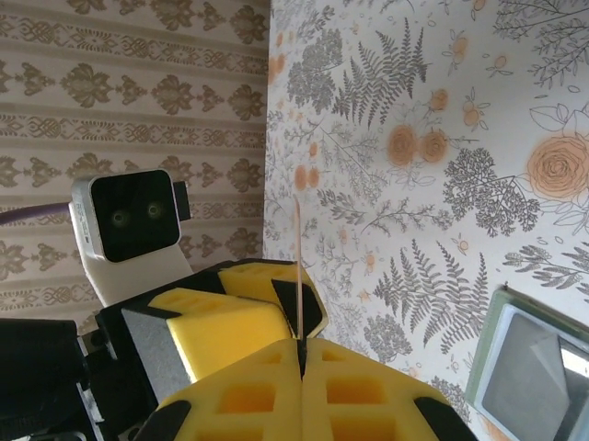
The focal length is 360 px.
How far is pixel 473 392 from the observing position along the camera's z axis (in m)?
0.288

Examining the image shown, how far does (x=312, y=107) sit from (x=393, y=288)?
275 millimetres

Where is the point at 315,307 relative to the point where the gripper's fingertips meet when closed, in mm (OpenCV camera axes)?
(6, -1, 50)

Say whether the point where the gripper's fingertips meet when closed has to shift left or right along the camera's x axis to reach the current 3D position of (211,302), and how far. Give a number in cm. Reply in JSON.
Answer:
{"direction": "left", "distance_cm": 3.3}

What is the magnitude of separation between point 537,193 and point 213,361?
0.770ft

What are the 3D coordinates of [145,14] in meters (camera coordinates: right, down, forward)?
(-0.251, -0.343, 0.590)

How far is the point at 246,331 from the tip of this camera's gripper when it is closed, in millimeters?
34

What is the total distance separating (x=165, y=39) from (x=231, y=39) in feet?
0.392

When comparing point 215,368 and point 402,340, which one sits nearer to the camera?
point 215,368

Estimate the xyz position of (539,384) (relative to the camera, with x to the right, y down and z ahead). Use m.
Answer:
(0.163, 0.111, 0.239)

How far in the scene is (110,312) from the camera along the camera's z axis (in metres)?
0.159

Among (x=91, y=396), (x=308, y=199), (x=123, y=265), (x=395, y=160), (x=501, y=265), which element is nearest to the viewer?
(x=91, y=396)

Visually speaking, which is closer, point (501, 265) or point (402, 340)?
point (501, 265)

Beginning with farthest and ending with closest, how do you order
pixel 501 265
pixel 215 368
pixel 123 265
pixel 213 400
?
1. pixel 501 265
2. pixel 123 265
3. pixel 215 368
4. pixel 213 400

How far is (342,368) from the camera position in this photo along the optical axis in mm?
73

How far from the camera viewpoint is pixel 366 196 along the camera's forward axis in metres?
0.406

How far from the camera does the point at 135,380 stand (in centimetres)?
16.0

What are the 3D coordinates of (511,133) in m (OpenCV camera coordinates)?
(0.153, -0.062, 0.254)

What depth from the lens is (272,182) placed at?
25.23 inches

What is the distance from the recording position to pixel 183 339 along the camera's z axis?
11.8 centimetres

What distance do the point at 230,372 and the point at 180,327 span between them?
0.052 m

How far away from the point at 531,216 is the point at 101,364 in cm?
27.1

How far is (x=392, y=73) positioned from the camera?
35.8 centimetres

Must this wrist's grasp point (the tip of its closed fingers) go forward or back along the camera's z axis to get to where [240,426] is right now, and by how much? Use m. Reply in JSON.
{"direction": "back", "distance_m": 0.036}

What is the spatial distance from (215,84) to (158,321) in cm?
62.2

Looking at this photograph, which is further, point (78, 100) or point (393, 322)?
point (78, 100)

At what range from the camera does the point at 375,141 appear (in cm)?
38.6
